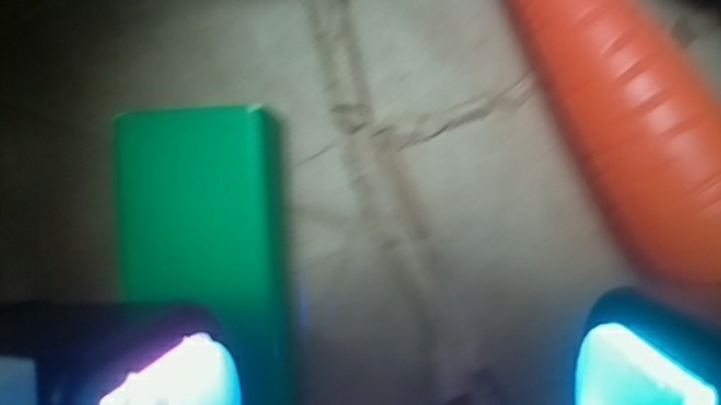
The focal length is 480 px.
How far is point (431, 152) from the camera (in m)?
0.105
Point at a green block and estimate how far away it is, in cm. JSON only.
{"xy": [200, 181], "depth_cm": 8.9}
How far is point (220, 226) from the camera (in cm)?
8.9
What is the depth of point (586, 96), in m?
0.092
